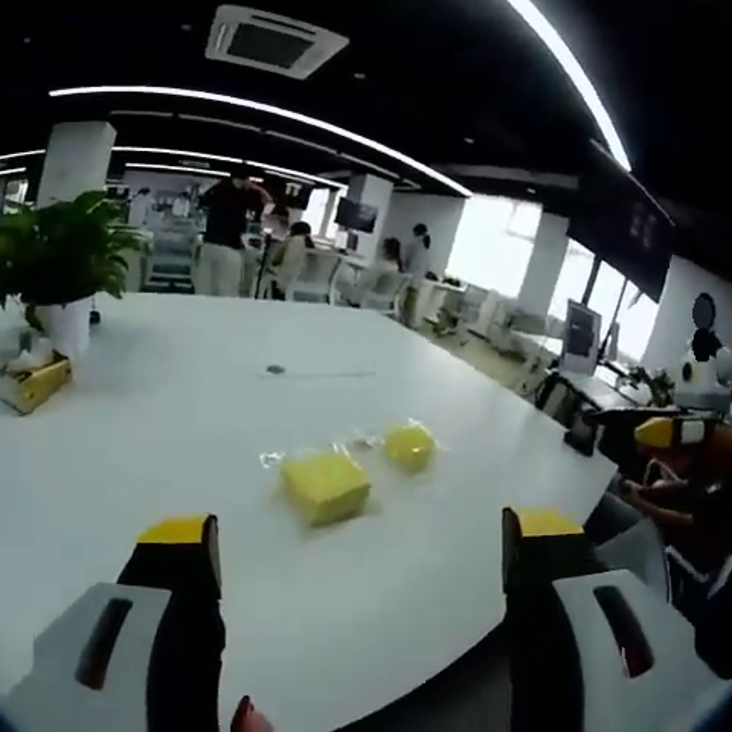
[INFO] nearest to cam (the white table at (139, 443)|the rounder block): white table
[INFO] width of the rounder block in scene (cm): 8.6
